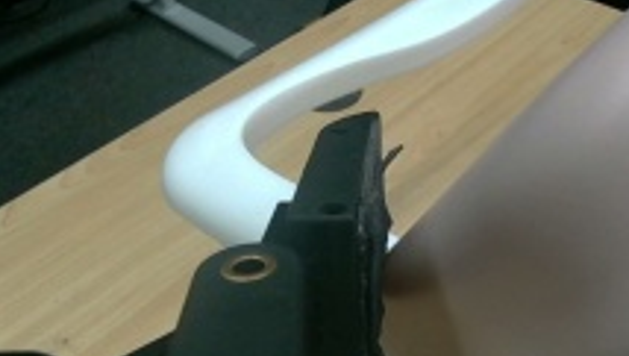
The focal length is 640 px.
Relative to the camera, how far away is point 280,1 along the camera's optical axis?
190.8 cm

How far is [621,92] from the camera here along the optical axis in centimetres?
5.9

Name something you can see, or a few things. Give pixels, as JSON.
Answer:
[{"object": "white handle", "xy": [395, 54]}]

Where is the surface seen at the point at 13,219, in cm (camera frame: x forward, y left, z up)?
(45.4, 19.2, -2.7)

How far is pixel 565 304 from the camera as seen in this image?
6.8 cm

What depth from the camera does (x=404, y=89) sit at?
50.0 centimetres

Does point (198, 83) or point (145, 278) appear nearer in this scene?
point (145, 278)

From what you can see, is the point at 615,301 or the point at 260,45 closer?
the point at 615,301

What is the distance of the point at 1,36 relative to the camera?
193.3 centimetres

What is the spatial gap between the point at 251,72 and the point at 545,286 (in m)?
0.488

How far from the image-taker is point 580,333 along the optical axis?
6.8 centimetres

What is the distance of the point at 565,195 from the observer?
2.51 inches

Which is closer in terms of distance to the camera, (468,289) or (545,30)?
(468,289)

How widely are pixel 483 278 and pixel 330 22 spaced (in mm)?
530

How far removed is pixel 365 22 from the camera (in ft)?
1.892

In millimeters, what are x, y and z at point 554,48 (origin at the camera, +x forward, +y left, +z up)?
(517, -203, 110)

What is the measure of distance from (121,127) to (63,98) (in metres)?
0.214

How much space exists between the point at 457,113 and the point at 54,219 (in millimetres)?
284
